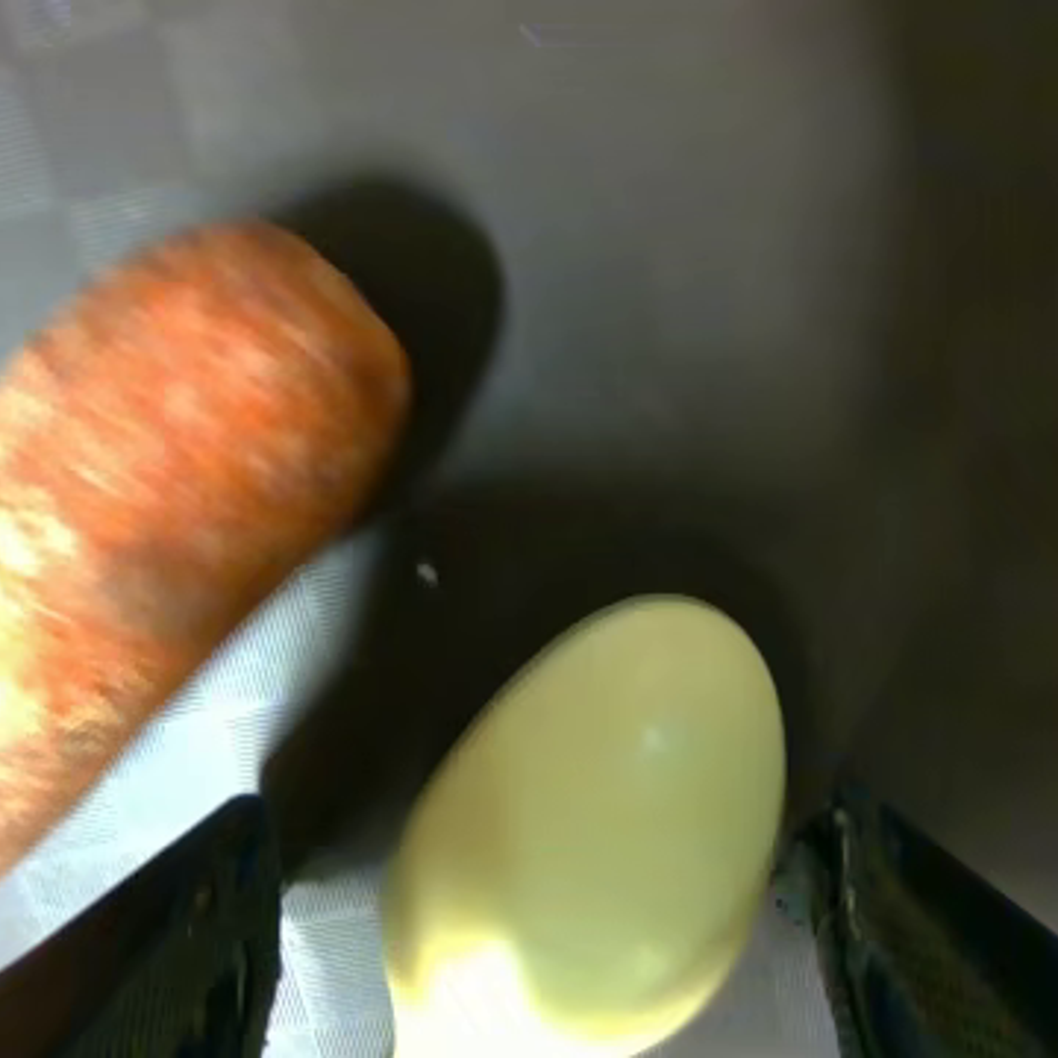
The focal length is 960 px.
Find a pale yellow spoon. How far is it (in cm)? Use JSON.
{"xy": [577, 880], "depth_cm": 8.8}
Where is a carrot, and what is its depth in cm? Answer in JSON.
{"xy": [166, 459], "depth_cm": 6.3}
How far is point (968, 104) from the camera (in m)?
0.080
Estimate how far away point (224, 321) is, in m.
0.063
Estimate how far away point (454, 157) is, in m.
0.082
